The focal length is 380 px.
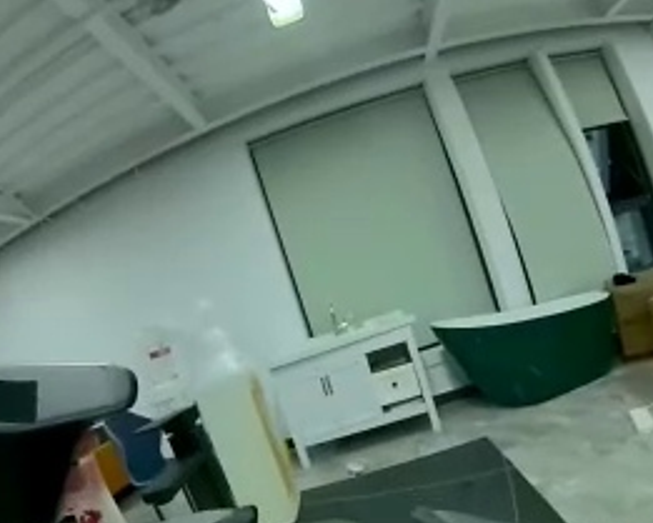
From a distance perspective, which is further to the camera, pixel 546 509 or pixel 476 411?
pixel 476 411

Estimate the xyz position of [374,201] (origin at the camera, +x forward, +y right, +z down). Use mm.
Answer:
(3118, 386, -497)

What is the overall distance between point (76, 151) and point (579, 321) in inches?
155.87

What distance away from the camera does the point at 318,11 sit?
2457 millimetres

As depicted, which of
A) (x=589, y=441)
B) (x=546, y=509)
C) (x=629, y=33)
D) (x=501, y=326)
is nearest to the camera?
(x=546, y=509)

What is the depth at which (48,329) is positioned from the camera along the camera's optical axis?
314.4 centimetres

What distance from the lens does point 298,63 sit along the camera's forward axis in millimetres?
2971

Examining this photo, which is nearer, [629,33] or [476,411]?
[476,411]

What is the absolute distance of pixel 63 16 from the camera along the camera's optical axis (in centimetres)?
169.0

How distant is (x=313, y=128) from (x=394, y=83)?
2.557 feet

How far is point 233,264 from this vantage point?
3078 mm

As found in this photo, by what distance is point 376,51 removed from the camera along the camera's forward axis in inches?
115.48

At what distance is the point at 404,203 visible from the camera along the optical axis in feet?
10.167

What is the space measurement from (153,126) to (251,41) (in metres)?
1.120

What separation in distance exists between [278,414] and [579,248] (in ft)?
9.281

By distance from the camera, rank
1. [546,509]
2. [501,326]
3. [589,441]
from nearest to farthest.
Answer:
1. [546,509]
2. [589,441]
3. [501,326]

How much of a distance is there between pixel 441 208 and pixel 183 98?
84.16 inches

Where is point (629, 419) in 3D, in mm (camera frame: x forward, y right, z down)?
(1488, 1539, 734)

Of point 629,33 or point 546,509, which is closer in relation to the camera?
point 546,509

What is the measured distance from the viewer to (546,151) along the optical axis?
9.868 ft

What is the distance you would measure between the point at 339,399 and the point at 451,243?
156.1 centimetres

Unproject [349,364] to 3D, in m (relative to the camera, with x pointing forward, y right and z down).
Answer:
(2.376, 0.146, 0.660)

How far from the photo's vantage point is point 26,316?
319.2 cm
